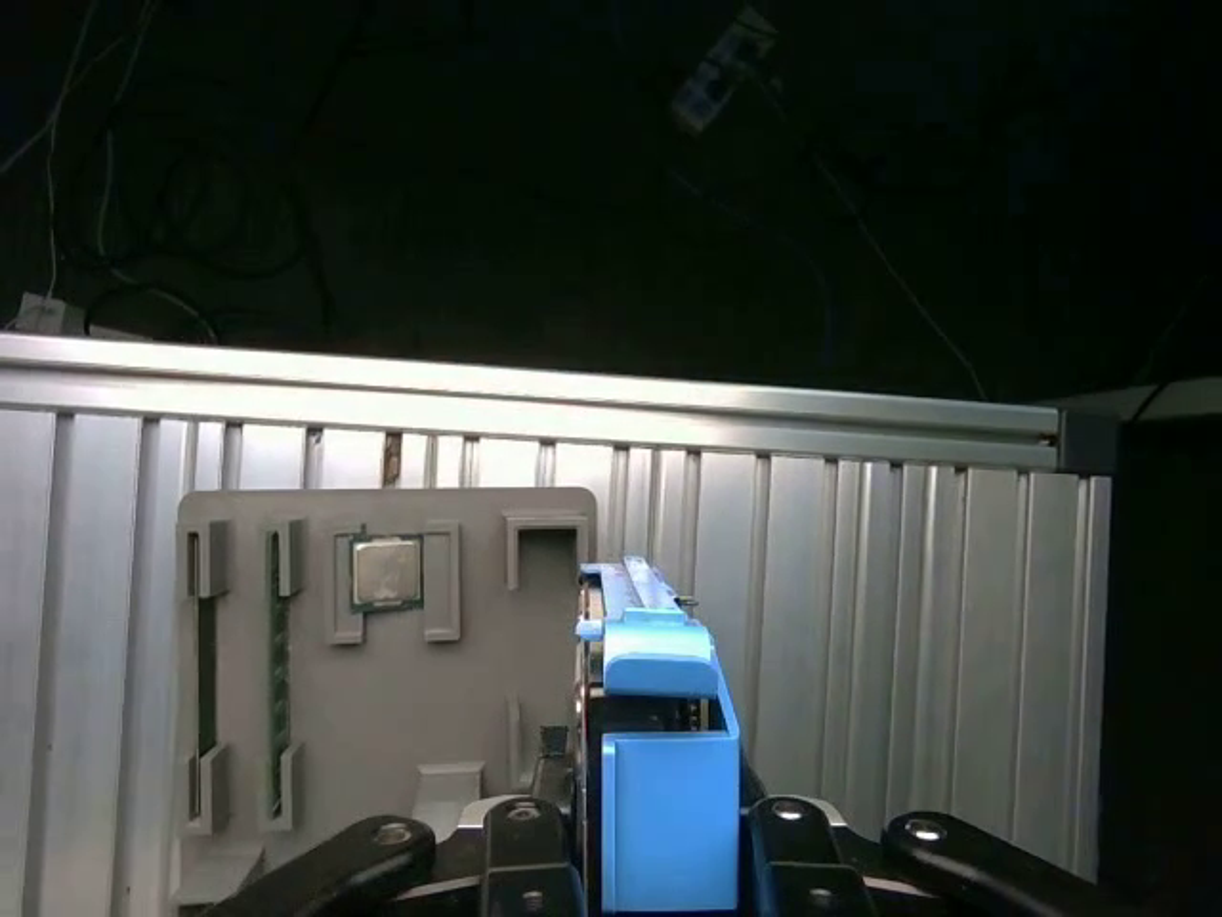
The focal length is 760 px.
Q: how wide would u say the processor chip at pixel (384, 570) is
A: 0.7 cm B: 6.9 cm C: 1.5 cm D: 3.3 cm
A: D
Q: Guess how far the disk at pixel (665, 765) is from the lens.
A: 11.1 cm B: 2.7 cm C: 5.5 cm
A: A
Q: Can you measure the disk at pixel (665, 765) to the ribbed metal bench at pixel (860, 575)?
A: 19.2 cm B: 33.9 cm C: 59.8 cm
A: B
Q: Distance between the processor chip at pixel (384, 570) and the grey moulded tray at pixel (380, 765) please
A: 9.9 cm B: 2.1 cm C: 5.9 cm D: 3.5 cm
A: A
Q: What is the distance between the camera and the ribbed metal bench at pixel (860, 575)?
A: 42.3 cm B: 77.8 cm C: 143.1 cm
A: A
